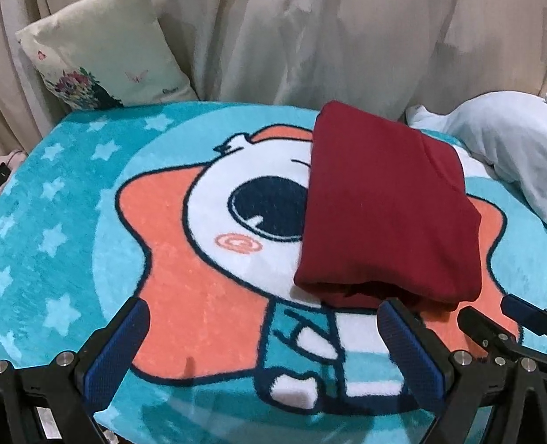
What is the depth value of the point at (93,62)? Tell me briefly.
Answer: I'd say 0.318m.
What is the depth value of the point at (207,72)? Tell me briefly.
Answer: I'd say 0.456m.
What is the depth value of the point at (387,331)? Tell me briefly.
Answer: I'd say 0.101m.
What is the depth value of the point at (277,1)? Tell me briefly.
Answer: I'd say 0.321m.
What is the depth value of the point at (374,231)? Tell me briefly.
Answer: I'd say 0.213m.
